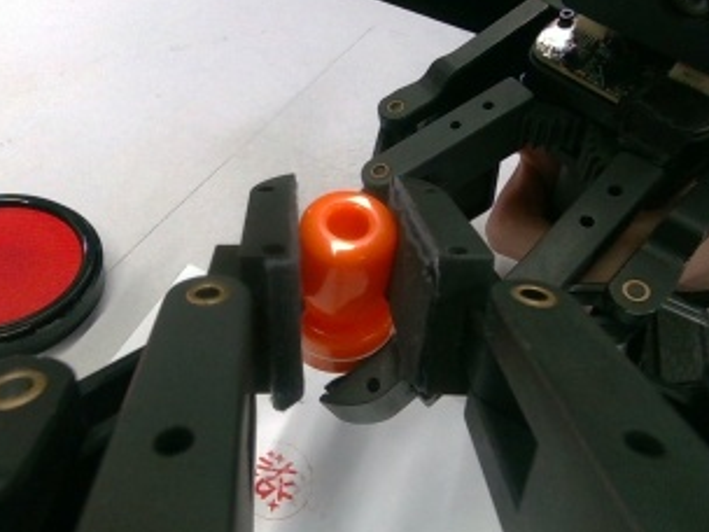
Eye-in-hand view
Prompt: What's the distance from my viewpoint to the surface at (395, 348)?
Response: That's 10.5 centimeters.

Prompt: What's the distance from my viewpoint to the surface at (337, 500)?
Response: That's 15.3 centimeters.

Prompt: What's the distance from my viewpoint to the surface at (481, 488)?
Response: That's 16.9 centimeters.

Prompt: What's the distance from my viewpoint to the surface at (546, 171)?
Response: That's 16.4 centimeters.

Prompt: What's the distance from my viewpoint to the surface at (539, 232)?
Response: That's 16.5 centimeters.

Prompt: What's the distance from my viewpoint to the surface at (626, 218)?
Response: That's 11.6 centimeters.

